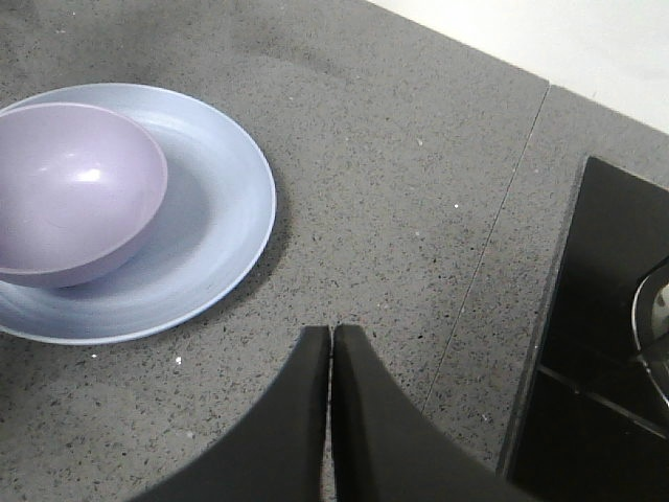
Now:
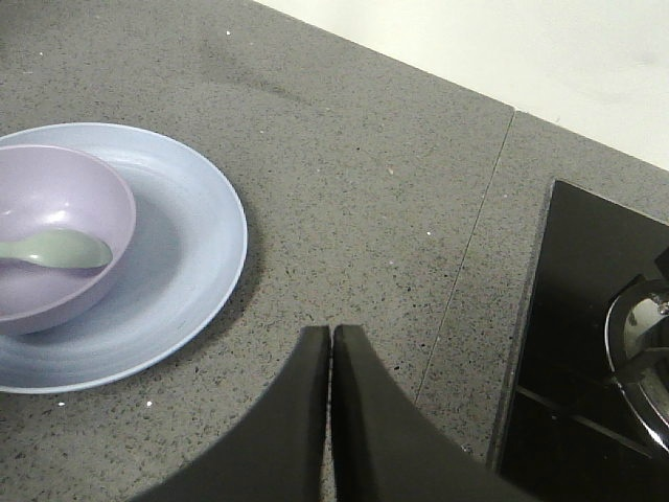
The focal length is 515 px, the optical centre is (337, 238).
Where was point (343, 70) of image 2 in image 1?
[374, 38]
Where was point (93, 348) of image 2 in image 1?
[125, 304]
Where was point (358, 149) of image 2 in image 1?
[387, 118]
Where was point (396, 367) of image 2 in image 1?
[420, 336]
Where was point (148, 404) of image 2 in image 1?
[178, 360]
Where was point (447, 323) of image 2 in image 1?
[472, 295]
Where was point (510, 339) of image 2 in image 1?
[535, 313]
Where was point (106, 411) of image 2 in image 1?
[137, 365]
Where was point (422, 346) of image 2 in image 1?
[446, 317]
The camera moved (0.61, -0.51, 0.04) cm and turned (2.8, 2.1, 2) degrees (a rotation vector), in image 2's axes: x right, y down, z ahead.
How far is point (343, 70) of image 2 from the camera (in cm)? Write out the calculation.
In image 1: (374, 38)
Lens distortion: small
With the camera's turn undone = (374, 38) rotated by (-2.8, -2.1, -2) degrees = (348, 66)
Disparity in x = 348 - 343 = 5 px, too small to triangulate
Estimated depth: about 58.5 cm
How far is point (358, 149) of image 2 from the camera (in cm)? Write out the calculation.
In image 1: (387, 118)
Lens distortion: small
With the camera's turn undone = (387, 118) rotated by (-2.8, -2.1, -2) degrees = (364, 143)
Disparity in x = 364 - 358 = 6 px, too small to triangulate
Estimated depth: about 49.8 cm
